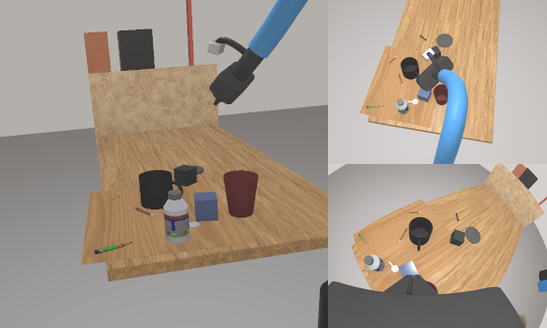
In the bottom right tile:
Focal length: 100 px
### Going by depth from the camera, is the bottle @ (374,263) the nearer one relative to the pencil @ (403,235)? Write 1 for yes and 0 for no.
1

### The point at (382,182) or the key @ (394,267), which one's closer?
The key @ (394,267)

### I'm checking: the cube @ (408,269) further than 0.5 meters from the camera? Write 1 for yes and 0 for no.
0

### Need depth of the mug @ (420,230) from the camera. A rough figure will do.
0.43 meters

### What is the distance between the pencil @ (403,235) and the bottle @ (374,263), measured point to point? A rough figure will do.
0.18 meters

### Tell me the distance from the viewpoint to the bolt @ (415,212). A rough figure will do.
0.45 meters

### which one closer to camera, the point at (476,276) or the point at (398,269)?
The point at (398,269)

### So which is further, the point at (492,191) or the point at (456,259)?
The point at (492,191)

